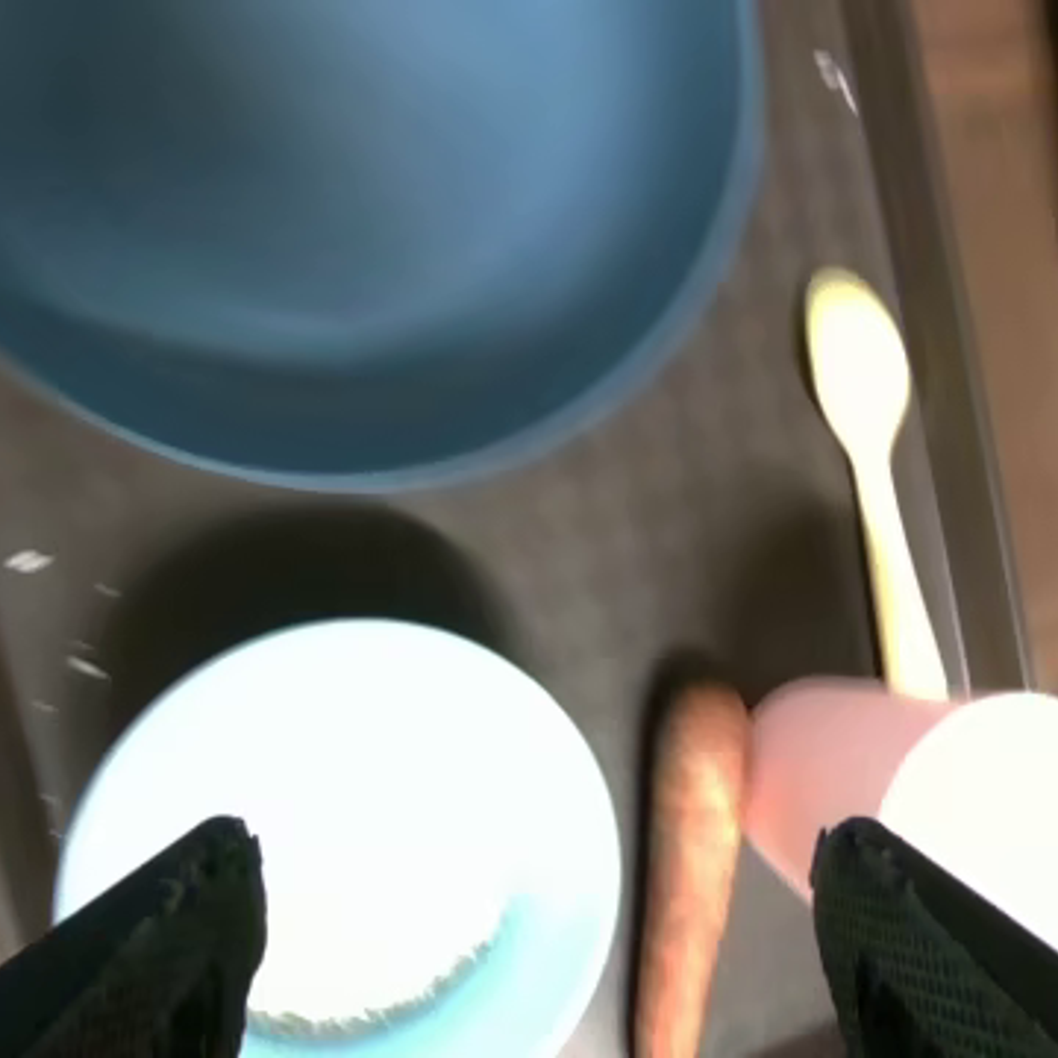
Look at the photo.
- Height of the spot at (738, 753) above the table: 2.6 cm.
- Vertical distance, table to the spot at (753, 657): 0.0 cm.
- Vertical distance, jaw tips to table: 16.5 cm.
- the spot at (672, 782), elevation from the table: 2.0 cm.
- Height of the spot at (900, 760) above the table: 7.6 cm.
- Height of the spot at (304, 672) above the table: 4.2 cm.
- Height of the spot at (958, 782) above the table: 7.5 cm.
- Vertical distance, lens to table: 25.5 cm.
